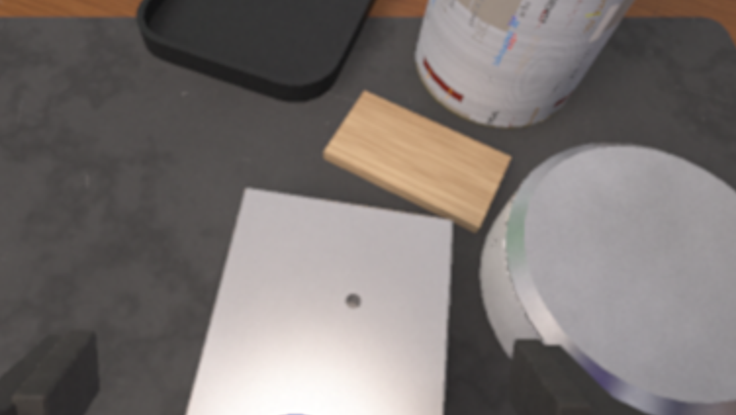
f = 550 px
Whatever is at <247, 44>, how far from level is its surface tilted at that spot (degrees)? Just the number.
0
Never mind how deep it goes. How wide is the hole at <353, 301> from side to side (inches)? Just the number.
0.2
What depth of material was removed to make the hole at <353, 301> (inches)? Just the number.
0.3
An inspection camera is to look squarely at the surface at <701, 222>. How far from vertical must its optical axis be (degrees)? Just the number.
0
